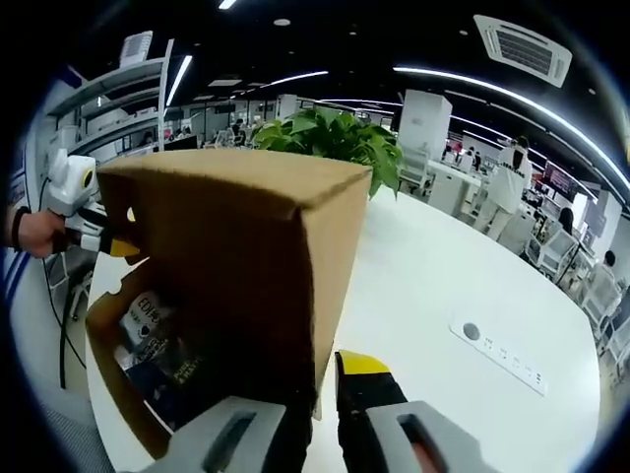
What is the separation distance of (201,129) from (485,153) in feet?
28.190

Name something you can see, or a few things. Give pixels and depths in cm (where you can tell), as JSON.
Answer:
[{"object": "lid", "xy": [236, 256]}, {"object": "socket strip", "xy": [497, 350]}, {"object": "table", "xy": [443, 286], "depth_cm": 39.4}, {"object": "box", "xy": [110, 370]}]

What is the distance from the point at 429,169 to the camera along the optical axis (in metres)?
2.622

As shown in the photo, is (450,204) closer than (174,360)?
No

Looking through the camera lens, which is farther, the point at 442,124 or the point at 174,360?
the point at 442,124

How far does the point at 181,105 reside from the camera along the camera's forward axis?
12.872 ft

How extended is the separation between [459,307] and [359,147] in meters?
0.402

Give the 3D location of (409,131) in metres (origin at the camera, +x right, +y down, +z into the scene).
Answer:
(2.080, -3.063, 4.242)

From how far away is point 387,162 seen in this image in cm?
42.9

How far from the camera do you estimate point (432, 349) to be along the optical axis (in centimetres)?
26.8

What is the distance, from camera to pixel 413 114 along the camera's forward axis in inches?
157.61

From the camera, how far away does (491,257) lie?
0.533m

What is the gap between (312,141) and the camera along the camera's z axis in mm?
406

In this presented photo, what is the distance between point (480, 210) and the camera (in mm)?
2040

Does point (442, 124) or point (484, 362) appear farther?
point (442, 124)

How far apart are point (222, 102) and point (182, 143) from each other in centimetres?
474.6

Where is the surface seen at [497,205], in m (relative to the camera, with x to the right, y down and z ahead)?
(2.058, -0.584, 1.811)

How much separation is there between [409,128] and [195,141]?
4.709 m
